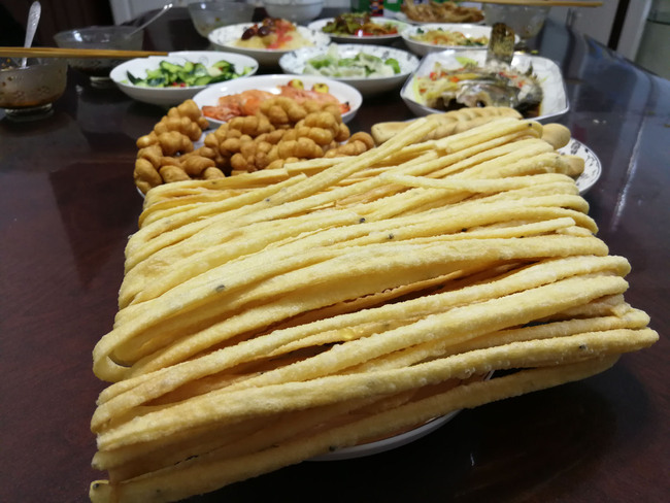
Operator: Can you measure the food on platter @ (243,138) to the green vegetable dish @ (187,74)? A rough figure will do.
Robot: Approx. 32 centimeters
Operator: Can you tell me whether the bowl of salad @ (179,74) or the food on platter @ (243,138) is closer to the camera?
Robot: The food on platter
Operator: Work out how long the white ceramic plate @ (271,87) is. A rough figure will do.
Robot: Approx. 23 centimeters
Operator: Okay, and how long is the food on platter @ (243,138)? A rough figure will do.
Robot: Approx. 24 centimeters
